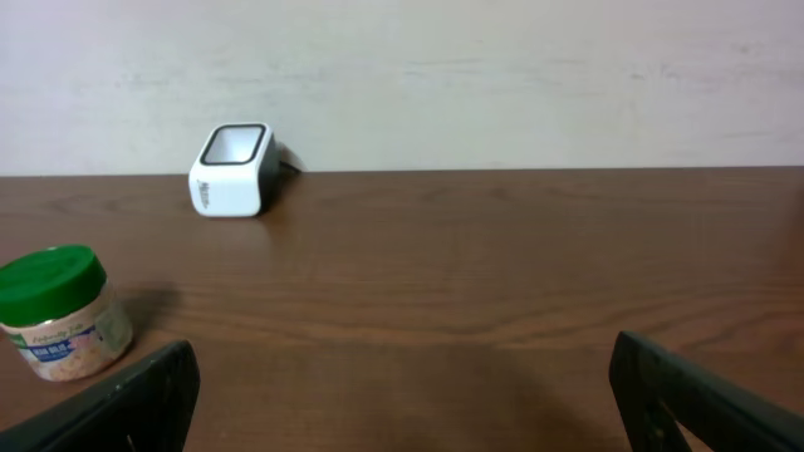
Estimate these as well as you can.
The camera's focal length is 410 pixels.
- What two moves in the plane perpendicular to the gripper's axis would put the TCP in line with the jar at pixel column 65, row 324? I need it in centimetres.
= left by 23.0; down by 10.7
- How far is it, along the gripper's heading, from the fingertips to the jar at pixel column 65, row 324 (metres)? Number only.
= 0.151
